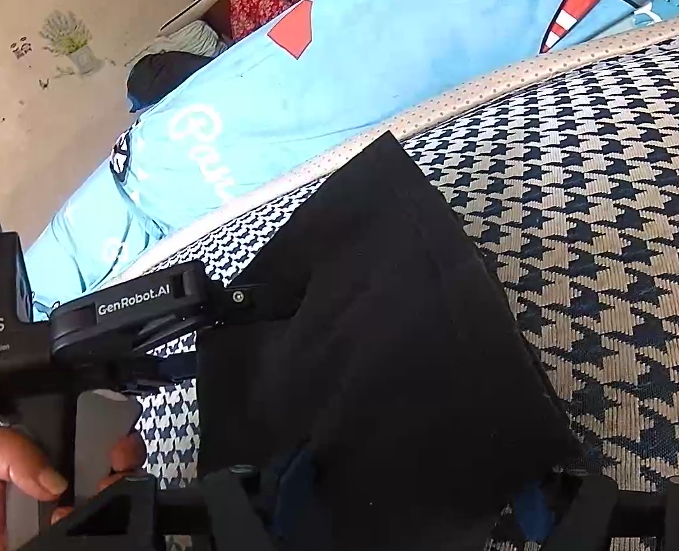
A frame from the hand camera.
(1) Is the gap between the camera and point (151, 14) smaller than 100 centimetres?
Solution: no
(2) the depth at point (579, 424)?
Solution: 14.2 centimetres
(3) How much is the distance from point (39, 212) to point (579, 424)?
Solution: 228.7 centimetres
